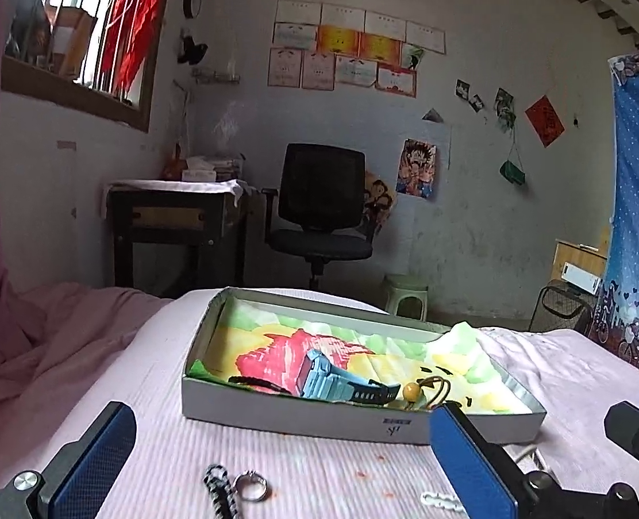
the green stool camera range (millimetres): 1899
desk pixel: (179, 226)
estimated depth of the shallow grey box at pixel (288, 424) (millimetres): 241
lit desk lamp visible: no
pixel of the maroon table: not in frame
